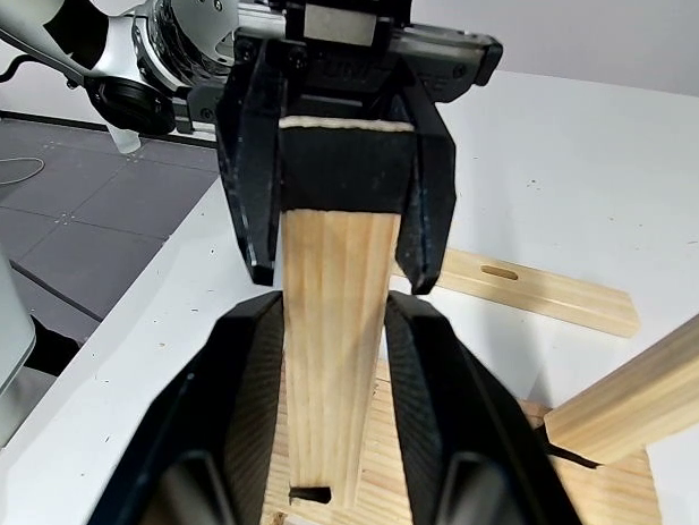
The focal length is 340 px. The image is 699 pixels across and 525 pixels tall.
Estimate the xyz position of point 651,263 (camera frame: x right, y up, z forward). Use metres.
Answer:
(0.298, -0.001, 0.345)

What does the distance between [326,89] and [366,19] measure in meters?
0.02

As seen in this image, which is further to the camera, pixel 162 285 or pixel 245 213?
pixel 162 285

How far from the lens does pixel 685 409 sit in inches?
5.73

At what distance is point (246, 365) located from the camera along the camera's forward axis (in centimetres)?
6.4

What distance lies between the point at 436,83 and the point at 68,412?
29.7 centimetres

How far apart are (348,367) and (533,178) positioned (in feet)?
1.41

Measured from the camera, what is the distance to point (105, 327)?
273 mm

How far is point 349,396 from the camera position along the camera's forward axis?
109mm

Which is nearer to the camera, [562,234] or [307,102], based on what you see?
[307,102]

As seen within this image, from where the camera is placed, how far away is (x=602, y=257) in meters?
0.35

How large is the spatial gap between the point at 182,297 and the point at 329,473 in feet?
0.73

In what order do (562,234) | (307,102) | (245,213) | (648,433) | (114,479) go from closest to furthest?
(114,479)
(245,213)
(307,102)
(648,433)
(562,234)

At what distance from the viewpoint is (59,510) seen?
188 millimetres

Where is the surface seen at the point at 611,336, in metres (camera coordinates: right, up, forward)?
(0.217, -0.061, 0.287)

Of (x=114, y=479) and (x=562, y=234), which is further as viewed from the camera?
(x=562, y=234)

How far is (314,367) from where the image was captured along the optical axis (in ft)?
0.34

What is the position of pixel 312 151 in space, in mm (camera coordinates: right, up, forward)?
(-9, 28, 87)

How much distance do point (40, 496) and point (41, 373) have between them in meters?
0.10

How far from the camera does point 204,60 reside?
232 millimetres

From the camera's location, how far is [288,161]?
0.09 meters

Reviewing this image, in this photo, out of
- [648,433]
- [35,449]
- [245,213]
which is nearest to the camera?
[245,213]

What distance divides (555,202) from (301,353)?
0.41 m
